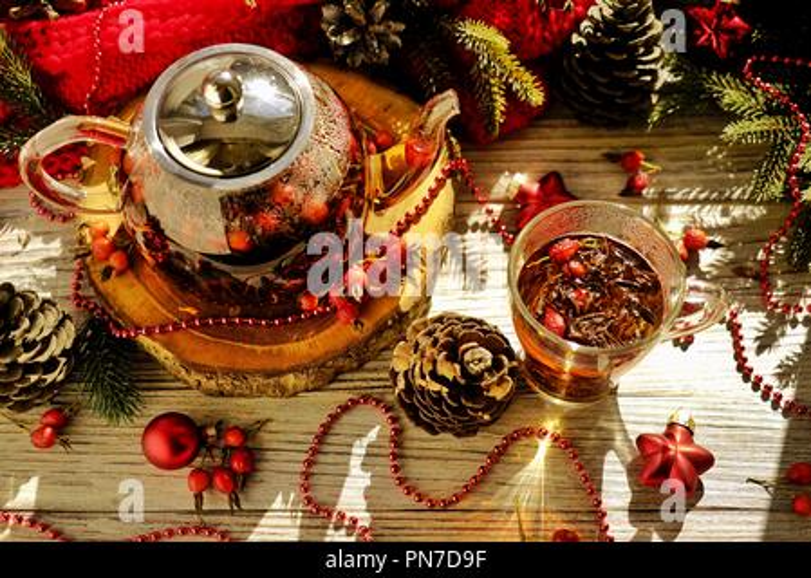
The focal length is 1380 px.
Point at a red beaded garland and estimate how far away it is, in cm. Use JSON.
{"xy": [414, 490], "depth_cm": 72.9}
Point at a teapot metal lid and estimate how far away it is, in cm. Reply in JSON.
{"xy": [230, 116], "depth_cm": 62.0}
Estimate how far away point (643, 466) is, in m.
0.72
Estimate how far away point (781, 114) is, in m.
0.75
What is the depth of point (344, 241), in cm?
70.2
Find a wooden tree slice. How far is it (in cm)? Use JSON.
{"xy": [277, 344], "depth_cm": 71.2}
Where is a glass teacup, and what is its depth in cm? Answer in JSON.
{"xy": [613, 362], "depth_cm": 68.5}
